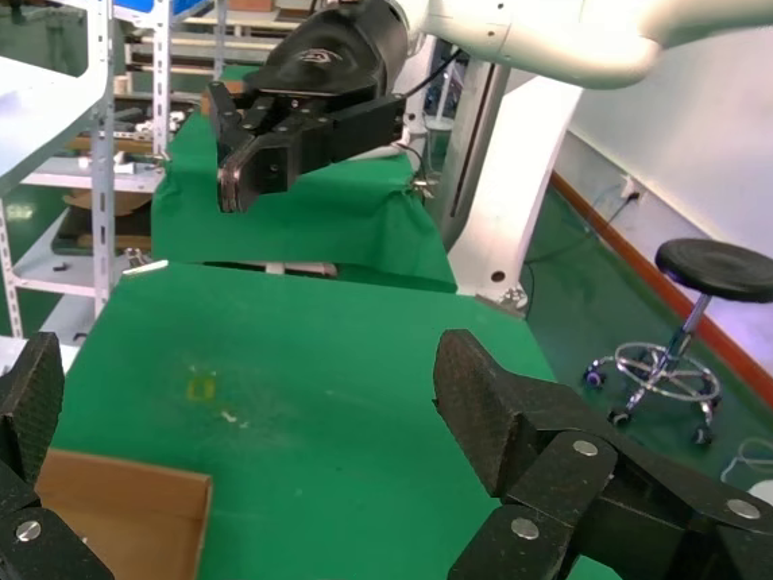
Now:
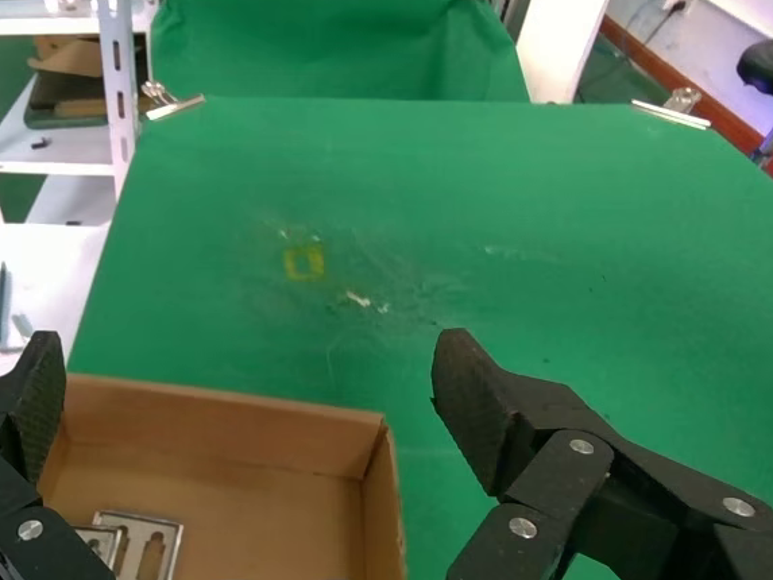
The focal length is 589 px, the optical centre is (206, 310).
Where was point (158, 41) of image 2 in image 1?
[158, 204]
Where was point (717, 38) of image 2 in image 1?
[663, 226]
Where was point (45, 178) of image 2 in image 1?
[61, 296]
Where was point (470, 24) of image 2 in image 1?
[404, 213]
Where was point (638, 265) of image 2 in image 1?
[429, 412]
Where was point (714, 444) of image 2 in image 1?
[426, 532]
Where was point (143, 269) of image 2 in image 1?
[92, 382]
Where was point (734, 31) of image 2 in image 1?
[676, 222]
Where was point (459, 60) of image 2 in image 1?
[395, 238]
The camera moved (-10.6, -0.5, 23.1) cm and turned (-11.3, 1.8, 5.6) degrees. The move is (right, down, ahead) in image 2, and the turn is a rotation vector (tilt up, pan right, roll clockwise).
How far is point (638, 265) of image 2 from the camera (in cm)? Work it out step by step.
Same point in image 1: (429, 412)
Lens distortion: small
With the camera's turn undone = (429, 412) rotated by (11.3, -1.8, -5.6) degrees = (409, 274)
Parallax in x = 409 − 638 = -229 px
Pixels from centre = 409 − 206 = 203 px
Depth = (focal length × move right − pixels from centre × move ahead) / parallax = (589 × (-10.6) − 203 × 23.1) / (-229) = (-6243.4 − 4689.3) / (-229) = -10932.7 / (-229) = 47.7 cm
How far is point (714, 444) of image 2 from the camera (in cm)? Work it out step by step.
Same point in image 1: (426, 532)
Lens distortion: small
With the camera's turn undone = (426, 532) rotated by (11.3, -1.8, -5.6) degrees = (409, 386)
Parallax in x = 409 − 714 = -305 px
Pixels from centre = 409 − 206 = 203 px
Depth = (focal length × move right − pixels from centre × move ahead) / parallax = (589 × (-10.6) − 203 × 23.1) / (-305) = (-6243.4 − 4689.3) / (-305) = -10932.7 / (-305) = 35.8 cm
